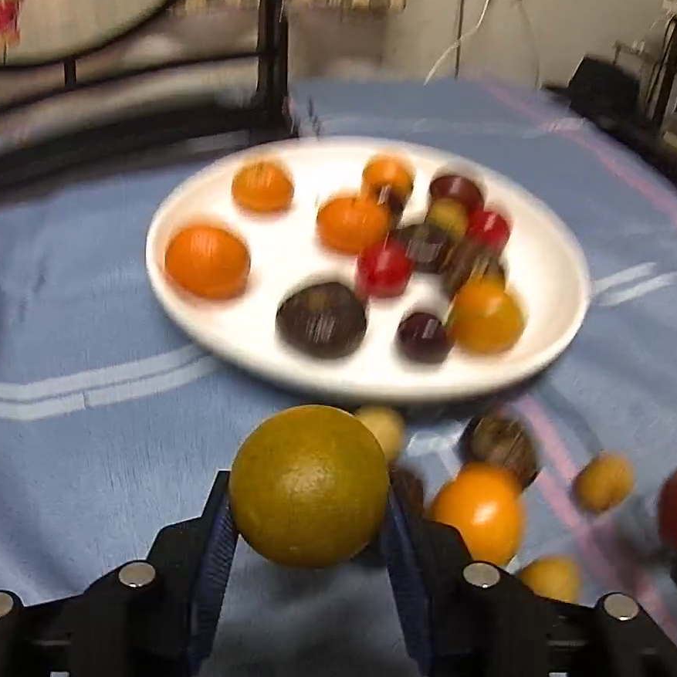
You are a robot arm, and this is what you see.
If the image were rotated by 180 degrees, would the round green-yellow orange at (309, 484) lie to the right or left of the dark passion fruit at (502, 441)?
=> right
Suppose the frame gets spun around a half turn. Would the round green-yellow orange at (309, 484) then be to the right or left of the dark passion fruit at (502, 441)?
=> right
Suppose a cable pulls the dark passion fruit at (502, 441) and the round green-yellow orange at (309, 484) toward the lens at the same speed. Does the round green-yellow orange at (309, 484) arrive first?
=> yes
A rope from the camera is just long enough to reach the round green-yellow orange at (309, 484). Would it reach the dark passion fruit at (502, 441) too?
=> no
